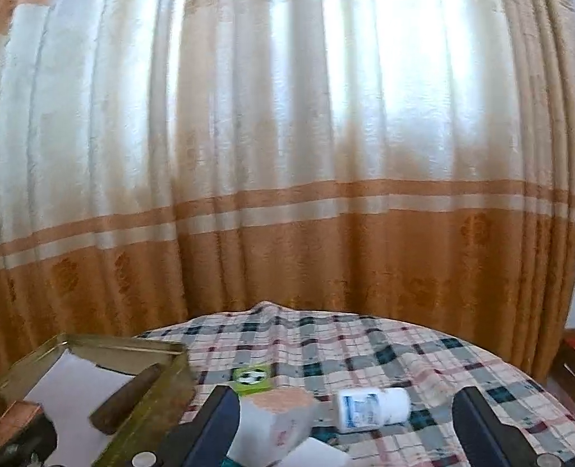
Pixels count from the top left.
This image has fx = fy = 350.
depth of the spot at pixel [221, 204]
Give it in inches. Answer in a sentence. The spot at pixel [221, 204] sits about 25.4 inches away.
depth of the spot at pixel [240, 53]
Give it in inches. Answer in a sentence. The spot at pixel [240, 53] sits about 23.6 inches away.
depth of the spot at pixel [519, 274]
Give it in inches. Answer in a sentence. The spot at pixel [519, 274] sits about 24.7 inches away.
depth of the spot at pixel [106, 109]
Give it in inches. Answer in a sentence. The spot at pixel [106, 109] sits about 24.0 inches away.
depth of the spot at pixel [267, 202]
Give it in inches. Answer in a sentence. The spot at pixel [267, 202] sits about 25.0 inches away.
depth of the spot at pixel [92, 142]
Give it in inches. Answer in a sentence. The spot at pixel [92, 142] sits about 24.0 inches away.
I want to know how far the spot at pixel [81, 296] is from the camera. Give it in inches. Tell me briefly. 28.1 inches, roughly.
